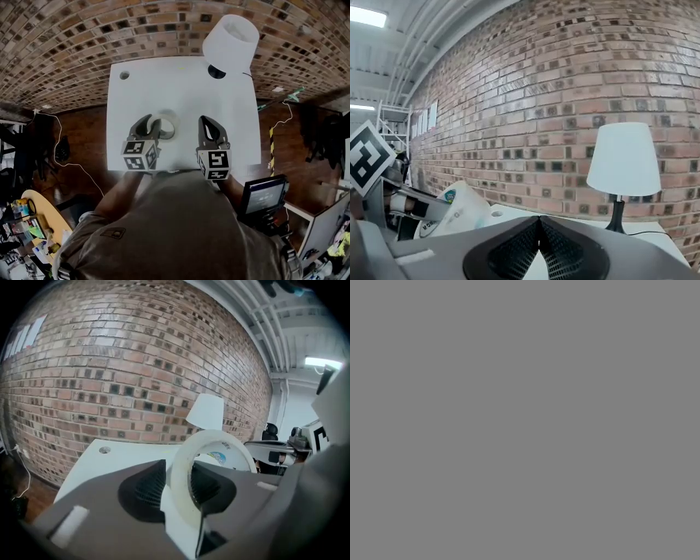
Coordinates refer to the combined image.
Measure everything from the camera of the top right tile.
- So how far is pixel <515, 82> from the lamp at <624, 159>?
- roughly 0.609 m
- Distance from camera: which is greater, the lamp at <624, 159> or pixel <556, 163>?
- pixel <556, 163>
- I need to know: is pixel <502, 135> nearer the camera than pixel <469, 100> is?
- yes
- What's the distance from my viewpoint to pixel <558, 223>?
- roughly 0.079 m
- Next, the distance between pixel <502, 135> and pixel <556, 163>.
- roughly 0.317 m
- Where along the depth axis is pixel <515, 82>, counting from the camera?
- roughly 0.628 m
